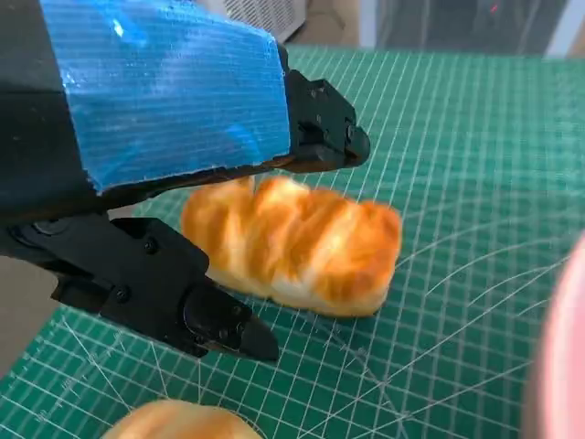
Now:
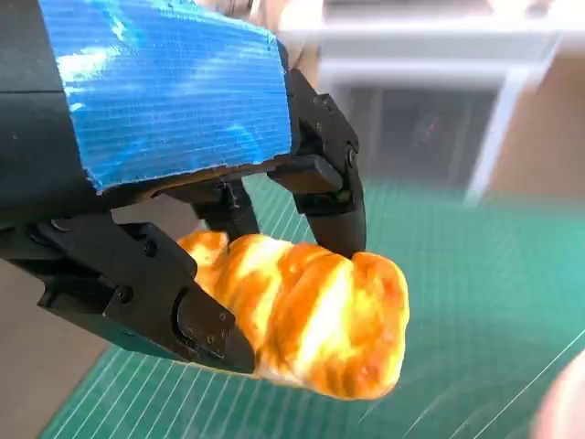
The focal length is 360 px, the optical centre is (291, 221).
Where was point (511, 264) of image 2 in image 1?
[575, 130]
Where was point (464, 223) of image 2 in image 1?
[521, 87]
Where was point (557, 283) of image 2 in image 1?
out of view
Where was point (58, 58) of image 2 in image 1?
moved
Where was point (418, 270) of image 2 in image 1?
[456, 140]
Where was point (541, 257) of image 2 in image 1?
out of view
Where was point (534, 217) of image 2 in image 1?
out of view
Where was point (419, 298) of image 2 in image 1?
[454, 169]
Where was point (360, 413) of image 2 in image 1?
hidden
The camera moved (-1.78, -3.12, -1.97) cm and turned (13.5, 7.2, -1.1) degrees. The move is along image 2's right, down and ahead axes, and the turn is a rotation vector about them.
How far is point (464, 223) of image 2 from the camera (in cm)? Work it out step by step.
Same point in image 1: (521, 87)
Lens distortion: small
Without the rotation = (521, 87) rotated by (-13.5, -7.2, 1.1) degrees = (453, 186)
Parallax in y = 186 - 223 = -37 px
Pixels from centre = 186 - 221 = -35 px
Depth = (focal length * move down - pixels from centre * move ahead) / parallax = (360 * (-3.12) - (-35) * (-1.97)) / (-37) = (-1123.2 - 68.95) / (-37) = -1192.15 / (-37) = 32.2 cm
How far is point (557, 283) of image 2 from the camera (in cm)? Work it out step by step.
Same point in image 1: out of view, so can't triangulate
Depth ~ 25.7 cm
